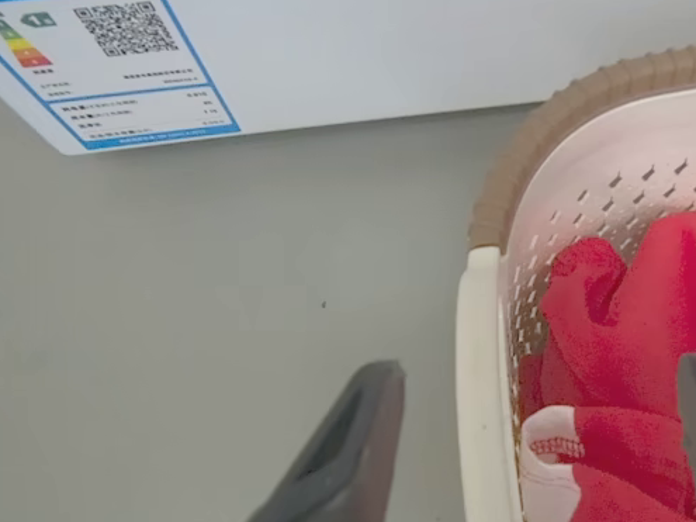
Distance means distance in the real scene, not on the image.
Input: The spot at [366, 303] is how far from the spot at [591, 367]?
Output: Approximately 0.126 metres
Input: Which of the two, the spot at [30, 401] or the spot at [591, 367], is further from the camera?
Output: The spot at [30, 401]
Input: delta depth the spot at [249, 442] vs the spot at [655, 303]?
Output: Approximately 0.094 metres
Input: Work out how far the spot at [294, 265] is from the camera's viewpoint.
Output: Approximately 0.316 metres
Input: Checking: how far is the spot at [366, 303] from my camera right now?
Output: Approximately 0.303 metres
